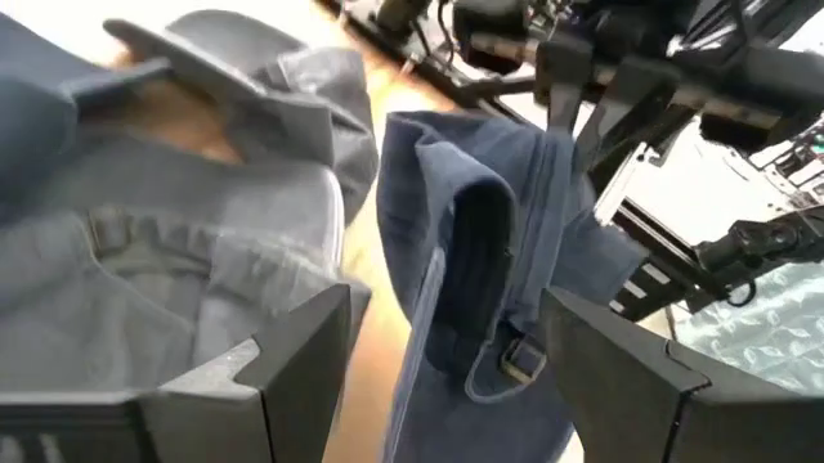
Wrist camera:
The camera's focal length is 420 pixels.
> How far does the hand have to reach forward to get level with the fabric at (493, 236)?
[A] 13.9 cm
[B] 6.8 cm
B
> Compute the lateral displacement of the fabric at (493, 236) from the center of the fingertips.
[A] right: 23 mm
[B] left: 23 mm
A
